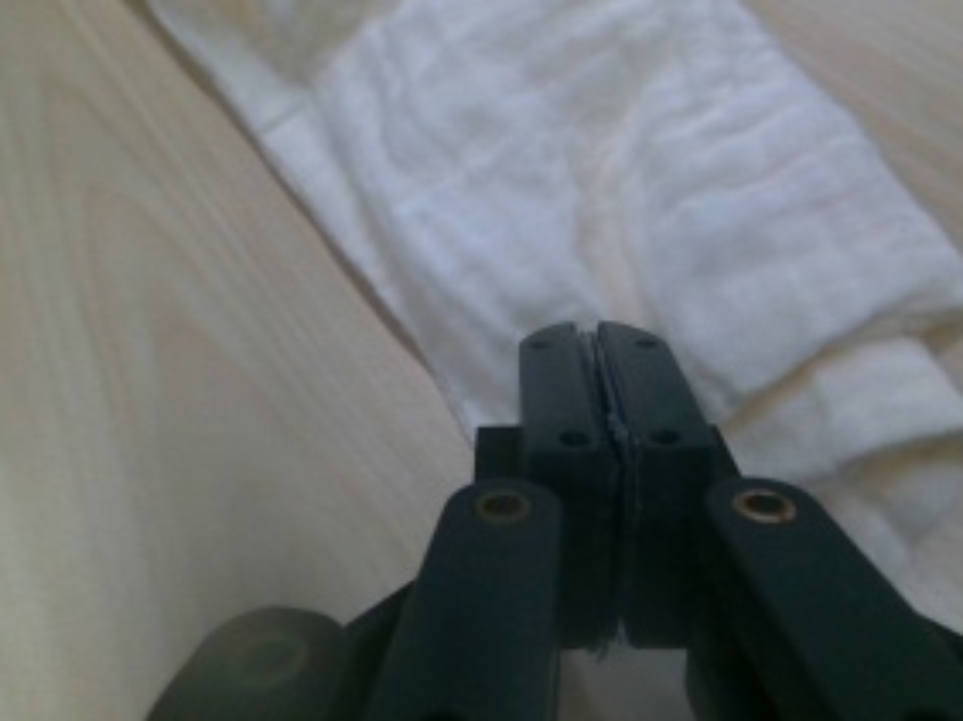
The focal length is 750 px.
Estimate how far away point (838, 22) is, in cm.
14.4
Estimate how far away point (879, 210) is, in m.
0.100
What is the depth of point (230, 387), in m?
0.128
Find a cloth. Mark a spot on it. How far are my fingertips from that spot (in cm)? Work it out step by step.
Where the fingertips would meet: at (580, 384), depth: about 11.2 cm
Cloth: at (554, 145), depth: about 13.1 cm
Ahead = object depth - fingertip depth = 13.1 - 11.2 = 1.9 cm
Right of the fingertips: about -0.3 cm
Down from the fingertips: about -4.1 cm
Total distance = sqrt(ahead^2 + right^2 + down^2) = sqrt(1.9^2 + (-0.3)^2 + (-4.1)^2) = 4.5 cm
